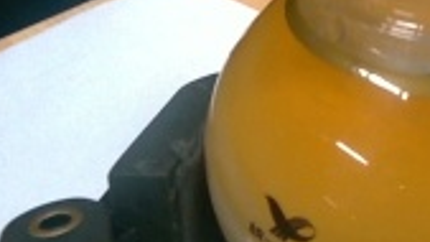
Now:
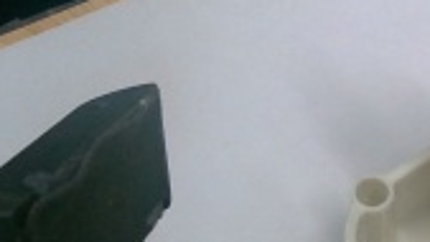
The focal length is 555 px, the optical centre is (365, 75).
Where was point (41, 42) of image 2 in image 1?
out of view
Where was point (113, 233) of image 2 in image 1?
on the gripper
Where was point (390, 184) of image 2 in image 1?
out of view
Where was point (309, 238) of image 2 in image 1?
out of view
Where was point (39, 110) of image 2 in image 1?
out of view
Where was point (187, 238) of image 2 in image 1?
out of view
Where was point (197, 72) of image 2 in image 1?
out of view
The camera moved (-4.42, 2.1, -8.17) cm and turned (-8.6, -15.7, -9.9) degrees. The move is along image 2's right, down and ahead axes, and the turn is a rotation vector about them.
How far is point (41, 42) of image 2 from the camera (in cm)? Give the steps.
Same point in image 1: out of view, so can't triangulate
Depth by eye: about 32.9 cm
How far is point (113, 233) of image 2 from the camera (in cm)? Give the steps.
Same point in image 1: it moves with the camera, so can't triangulate
Depth by eye: about 7.2 cm
